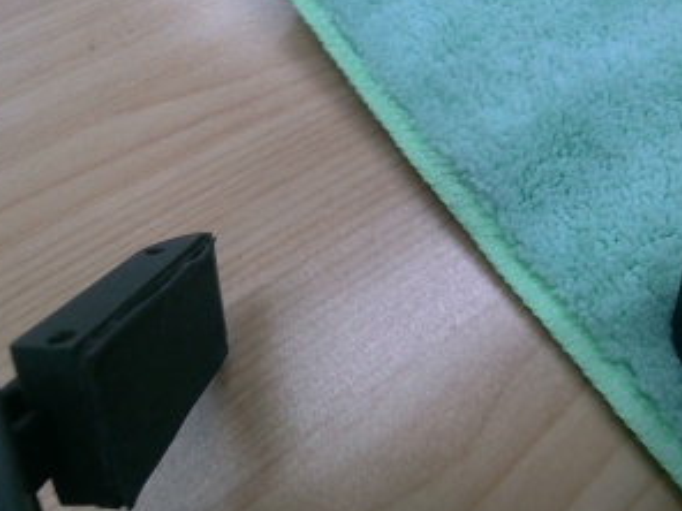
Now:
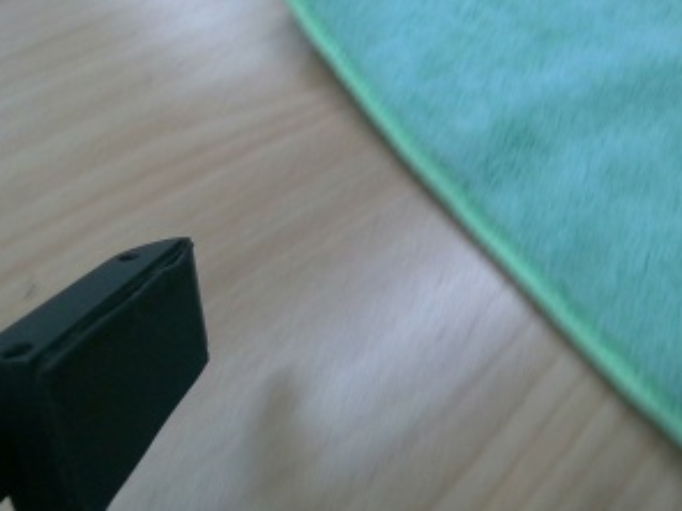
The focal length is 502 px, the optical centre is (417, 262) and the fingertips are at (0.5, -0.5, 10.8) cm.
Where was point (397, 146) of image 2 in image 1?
[404, 145]
